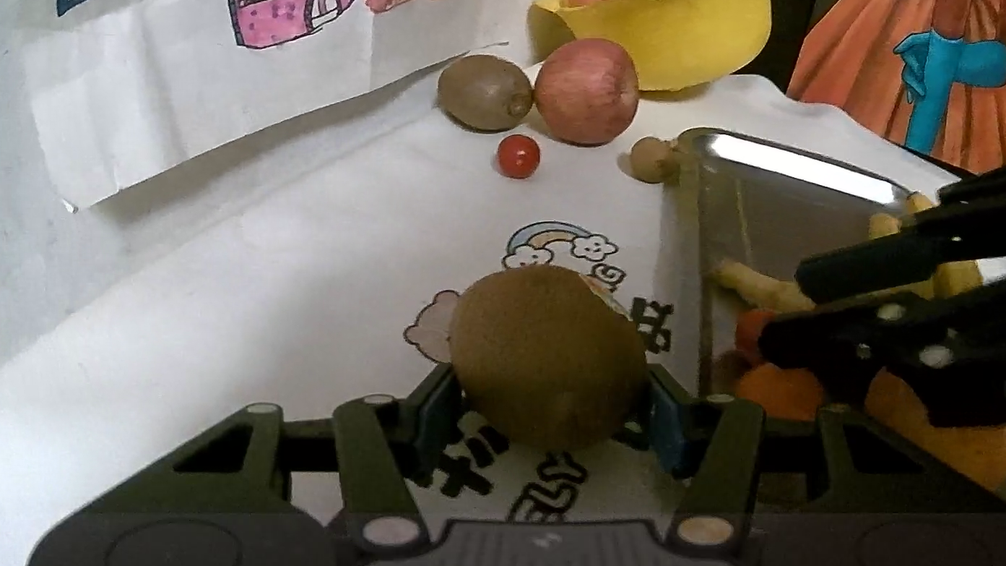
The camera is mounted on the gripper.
Width-wise, the brown kiwi located at (545, 358) comes in at 5.7 centimetres.
Out of the brown kiwi located at (545, 358) and the cherry tomato located at (517, 157), closest to the camera is the brown kiwi.
